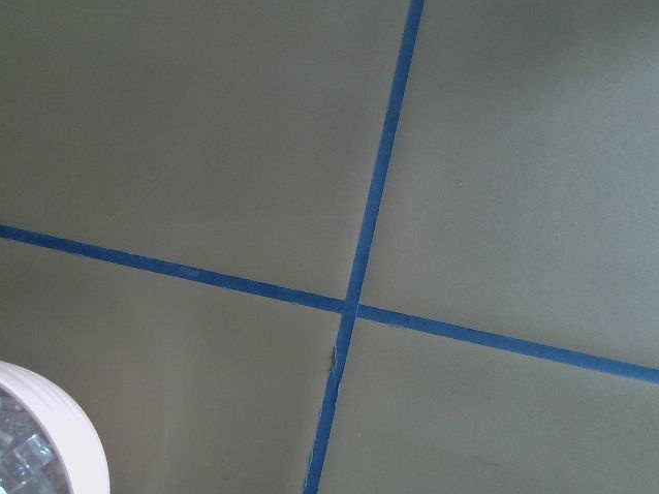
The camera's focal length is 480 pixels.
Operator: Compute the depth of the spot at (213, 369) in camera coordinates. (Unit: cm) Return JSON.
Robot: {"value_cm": 35.4}
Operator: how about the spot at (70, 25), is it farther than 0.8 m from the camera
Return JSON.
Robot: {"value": false}
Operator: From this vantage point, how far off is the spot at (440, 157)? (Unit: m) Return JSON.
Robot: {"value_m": 0.353}
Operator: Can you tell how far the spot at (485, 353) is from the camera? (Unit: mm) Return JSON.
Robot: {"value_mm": 343}
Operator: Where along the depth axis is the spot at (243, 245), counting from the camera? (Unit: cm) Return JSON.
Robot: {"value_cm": 35.9}
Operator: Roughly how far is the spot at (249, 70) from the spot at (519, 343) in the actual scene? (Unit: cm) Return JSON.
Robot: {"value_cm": 28.5}
